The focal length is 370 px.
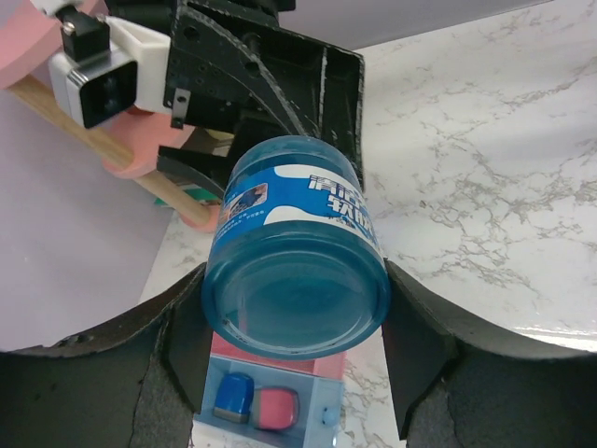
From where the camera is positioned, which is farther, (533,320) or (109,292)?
(109,292)

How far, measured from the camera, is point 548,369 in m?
0.045

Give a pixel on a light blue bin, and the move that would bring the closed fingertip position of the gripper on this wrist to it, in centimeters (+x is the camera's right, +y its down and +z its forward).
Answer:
[323,399], offset (2.2, 16.2, 22.9)

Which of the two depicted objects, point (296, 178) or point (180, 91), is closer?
point (296, 178)

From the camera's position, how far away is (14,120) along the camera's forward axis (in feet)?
1.596

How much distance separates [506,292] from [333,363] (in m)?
0.207

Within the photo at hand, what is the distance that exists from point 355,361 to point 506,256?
21.3 centimetres

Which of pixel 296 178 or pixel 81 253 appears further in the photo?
pixel 81 253

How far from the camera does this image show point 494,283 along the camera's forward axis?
0.409 m

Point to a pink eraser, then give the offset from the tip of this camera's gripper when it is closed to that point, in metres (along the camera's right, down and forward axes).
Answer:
[277, 409], offset (-0.029, 0.195, 0.273)

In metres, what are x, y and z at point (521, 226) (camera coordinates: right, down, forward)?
(0.255, 0.001, 0.425)

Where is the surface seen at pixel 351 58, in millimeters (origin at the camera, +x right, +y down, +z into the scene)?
(26, -93, 203)

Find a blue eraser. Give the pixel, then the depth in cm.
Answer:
(233,397), 45.3 cm

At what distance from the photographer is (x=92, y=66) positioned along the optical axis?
0.659ft

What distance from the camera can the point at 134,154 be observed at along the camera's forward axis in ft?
1.626

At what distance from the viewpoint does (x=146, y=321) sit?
0.086m

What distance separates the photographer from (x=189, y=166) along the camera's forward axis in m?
0.262

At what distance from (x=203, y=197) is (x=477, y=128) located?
434 mm

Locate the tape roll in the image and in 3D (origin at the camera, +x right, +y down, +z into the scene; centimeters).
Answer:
(297, 271), at (-0.2, 1.4, 11.1)

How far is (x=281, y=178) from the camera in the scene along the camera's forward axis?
12.9cm
